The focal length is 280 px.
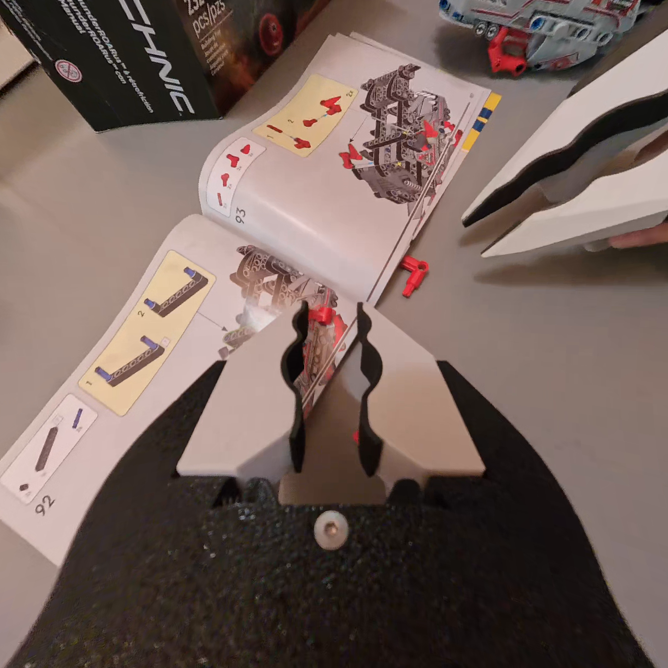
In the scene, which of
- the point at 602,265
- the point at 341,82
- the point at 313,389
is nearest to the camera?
the point at 313,389

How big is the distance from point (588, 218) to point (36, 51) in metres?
0.29

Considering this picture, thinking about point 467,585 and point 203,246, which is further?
point 203,246

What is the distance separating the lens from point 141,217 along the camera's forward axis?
7.38 inches

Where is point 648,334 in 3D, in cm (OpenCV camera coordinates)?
(18.5, 0.0, 16.7)

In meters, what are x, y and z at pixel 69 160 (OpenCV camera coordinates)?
(-0.183, -0.120, 0.198)

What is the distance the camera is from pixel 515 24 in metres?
0.18

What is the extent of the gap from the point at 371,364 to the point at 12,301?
225 mm

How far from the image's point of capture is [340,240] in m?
0.16

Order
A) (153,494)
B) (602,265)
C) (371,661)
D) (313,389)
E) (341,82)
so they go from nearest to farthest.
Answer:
1. (371,661)
2. (153,494)
3. (313,389)
4. (602,265)
5. (341,82)

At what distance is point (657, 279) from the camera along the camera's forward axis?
0.17 m

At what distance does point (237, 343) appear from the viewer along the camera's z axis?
0.16 m

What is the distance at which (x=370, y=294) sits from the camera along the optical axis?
0.17 m

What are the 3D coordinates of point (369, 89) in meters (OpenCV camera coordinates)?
(0.026, -0.180, 0.210)

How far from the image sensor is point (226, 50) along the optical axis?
18.0 centimetres

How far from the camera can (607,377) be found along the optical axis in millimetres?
162

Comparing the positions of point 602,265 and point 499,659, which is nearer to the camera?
point 499,659

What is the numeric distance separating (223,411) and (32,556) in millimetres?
167

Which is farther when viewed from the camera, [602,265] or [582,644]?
[602,265]

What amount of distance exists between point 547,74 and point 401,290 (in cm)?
20.5

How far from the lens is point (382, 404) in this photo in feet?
0.26

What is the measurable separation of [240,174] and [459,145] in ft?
0.50

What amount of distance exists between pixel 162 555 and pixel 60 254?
218mm
